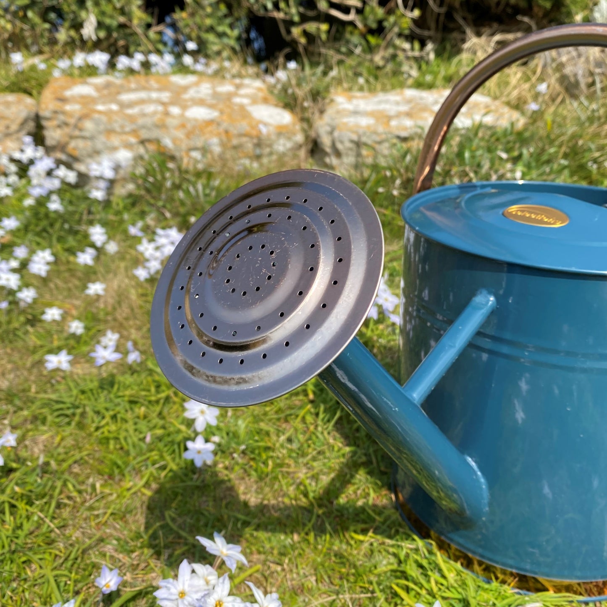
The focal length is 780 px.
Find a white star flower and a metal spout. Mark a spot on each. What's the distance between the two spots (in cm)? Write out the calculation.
White star flower: at (224, 549), depth ≈ 51.3 cm
Metal spout: at (410, 419), depth ≈ 47.8 cm
Difference in the image plane ≈ 14.9 cm
Depth difference = 51.3 − 47.8 = 3.5 cm
Total distance = √(difference in the image plane² + depth difference²) = √(14.9² + 3.5²) = 15.3 cm
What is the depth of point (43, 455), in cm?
66.3
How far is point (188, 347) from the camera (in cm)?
43.9
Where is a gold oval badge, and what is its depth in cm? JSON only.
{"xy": [537, 215], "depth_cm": 52.3}
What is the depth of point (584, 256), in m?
0.47
